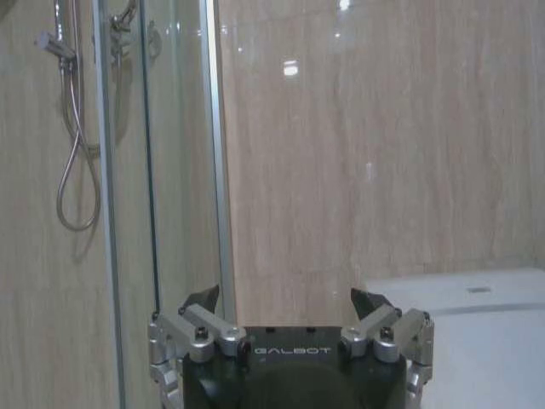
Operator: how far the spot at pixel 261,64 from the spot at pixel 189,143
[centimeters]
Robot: 34.0cm
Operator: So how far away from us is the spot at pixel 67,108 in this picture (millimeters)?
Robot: 923mm
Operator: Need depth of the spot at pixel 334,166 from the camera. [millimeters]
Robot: 862mm
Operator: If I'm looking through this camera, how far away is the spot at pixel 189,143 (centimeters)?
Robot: 70.5cm
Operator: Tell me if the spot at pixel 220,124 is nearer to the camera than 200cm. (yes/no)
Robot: yes
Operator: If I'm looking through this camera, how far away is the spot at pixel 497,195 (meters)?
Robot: 0.792m
